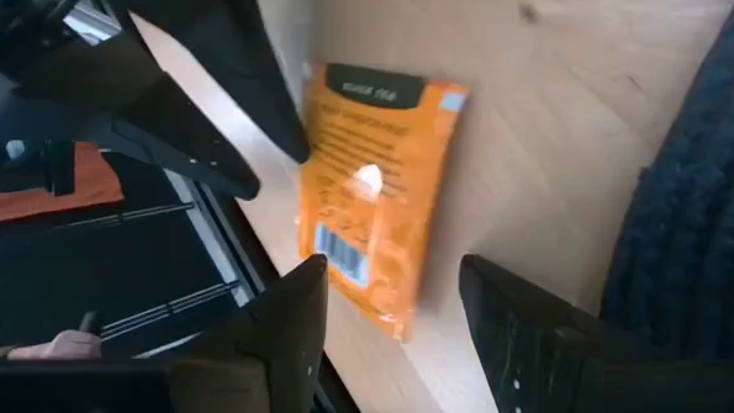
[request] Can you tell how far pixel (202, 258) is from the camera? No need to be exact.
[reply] Approx. 207 cm
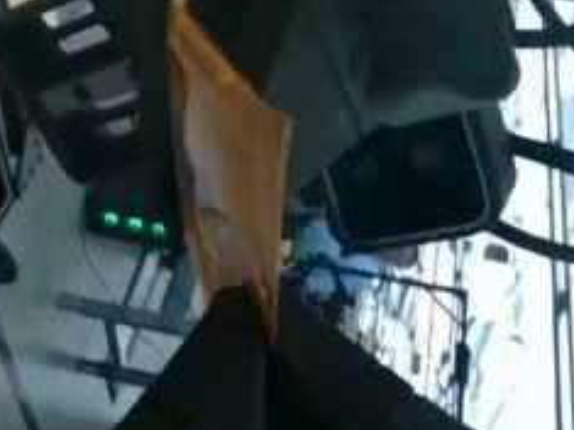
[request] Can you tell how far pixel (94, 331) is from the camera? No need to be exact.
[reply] Approx. 403 cm
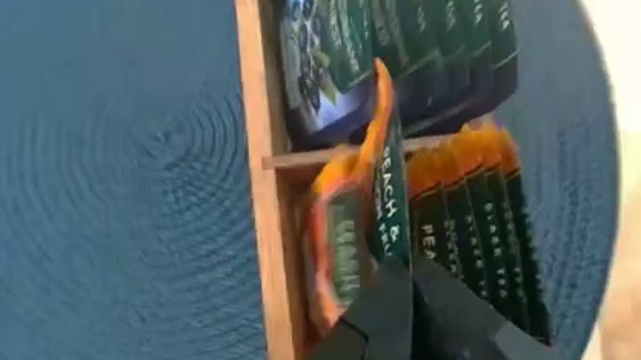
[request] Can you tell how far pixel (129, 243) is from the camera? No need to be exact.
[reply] Approx. 21 cm
